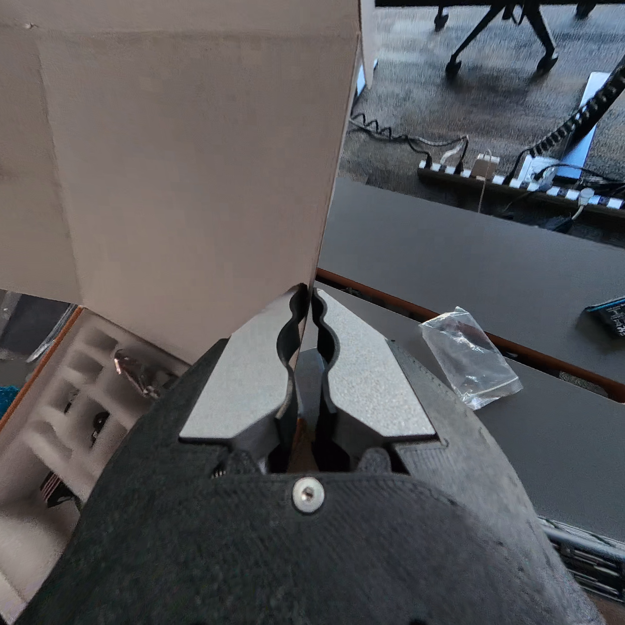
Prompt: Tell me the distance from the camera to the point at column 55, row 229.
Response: The camera is separated from the point at column 55, row 229 by 25.9 centimeters.

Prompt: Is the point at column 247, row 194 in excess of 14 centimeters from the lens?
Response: yep

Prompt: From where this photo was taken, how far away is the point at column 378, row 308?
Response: The z-distance from the camera to the point at column 378, row 308 is 35.3 centimeters.

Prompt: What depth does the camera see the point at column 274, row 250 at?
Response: The camera sees the point at column 274, row 250 at a depth of 17.5 centimeters.

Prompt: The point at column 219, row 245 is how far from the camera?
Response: The range from the camera to the point at column 219, row 245 is 19.4 centimeters.

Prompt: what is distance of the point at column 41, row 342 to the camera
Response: Along the camera's viewing axis, the point at column 41, row 342 is 46.4 centimeters out.

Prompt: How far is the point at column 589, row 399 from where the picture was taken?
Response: In this image, the depth of the point at column 589, row 399 is roughly 27.3 centimeters.

